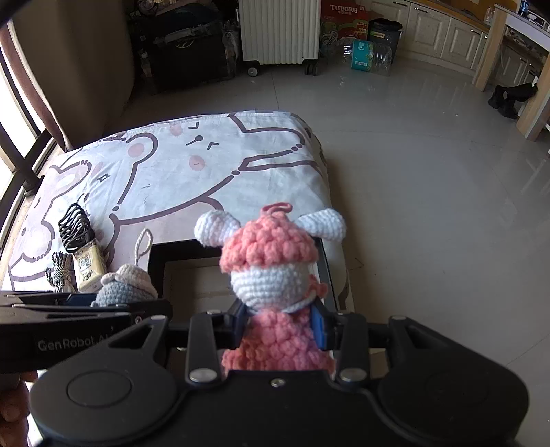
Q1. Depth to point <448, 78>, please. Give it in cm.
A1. Approximately 119.2 cm.

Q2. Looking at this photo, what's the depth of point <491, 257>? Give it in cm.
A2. The depth is 52.9 cm.

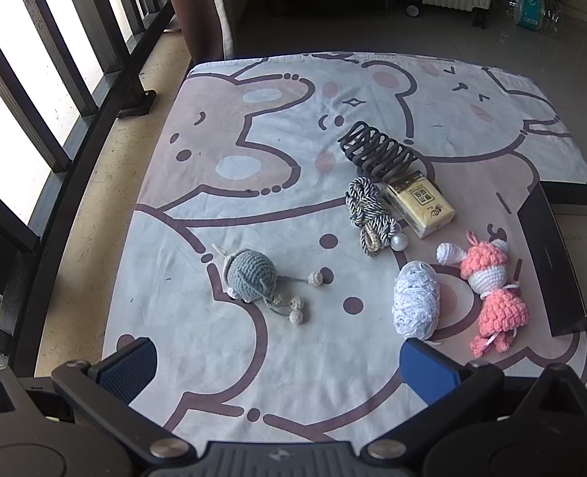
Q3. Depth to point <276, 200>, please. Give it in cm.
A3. Approximately 46.8 cm.

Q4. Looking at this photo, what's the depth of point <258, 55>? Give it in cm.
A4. The depth is 97.9 cm.

